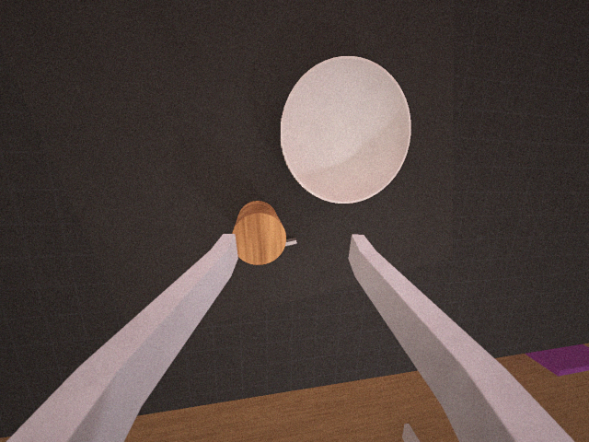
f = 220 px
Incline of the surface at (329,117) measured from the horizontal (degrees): 0°
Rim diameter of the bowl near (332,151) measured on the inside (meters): 0.15 m
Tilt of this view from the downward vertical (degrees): 17°
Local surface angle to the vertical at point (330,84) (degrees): 50°
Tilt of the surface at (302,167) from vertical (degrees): 55°
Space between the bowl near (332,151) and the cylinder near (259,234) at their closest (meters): 0.04 m
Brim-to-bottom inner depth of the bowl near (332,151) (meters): 0.04 m
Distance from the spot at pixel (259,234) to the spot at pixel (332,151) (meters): 0.15 m
